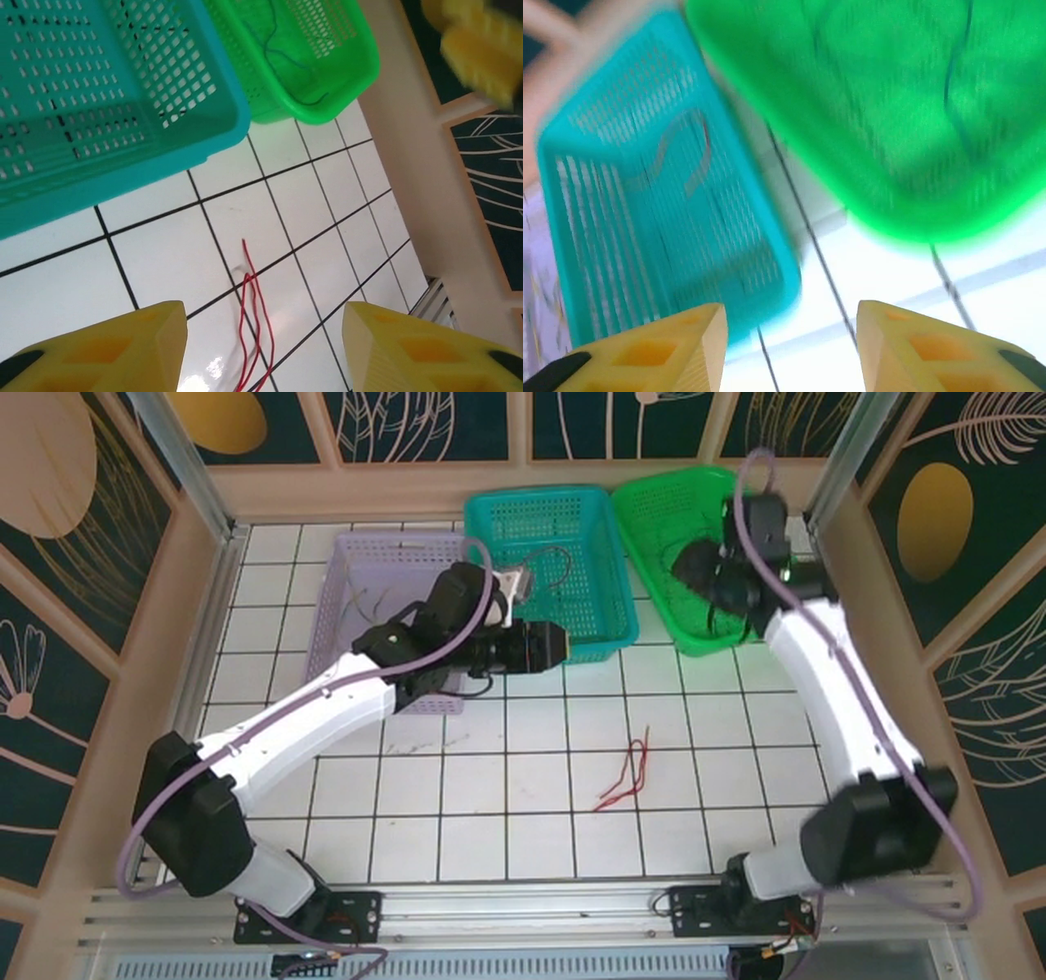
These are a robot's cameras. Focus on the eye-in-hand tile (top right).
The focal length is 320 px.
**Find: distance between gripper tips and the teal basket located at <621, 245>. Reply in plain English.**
It measures 38.6 cm.

